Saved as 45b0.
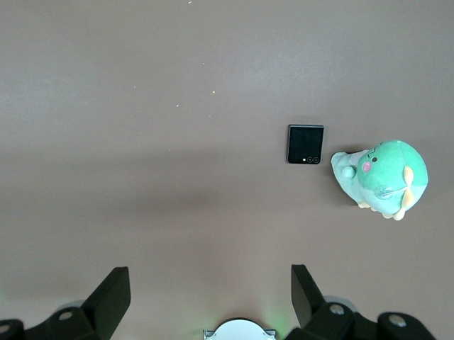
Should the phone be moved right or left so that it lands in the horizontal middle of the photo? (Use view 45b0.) left
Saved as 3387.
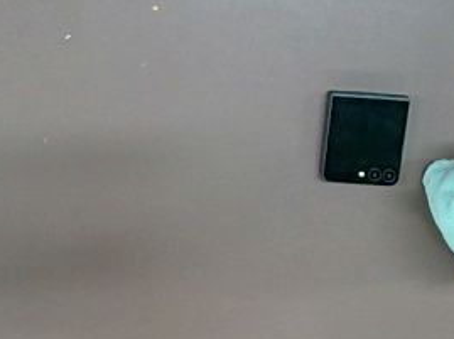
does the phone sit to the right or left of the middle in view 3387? right
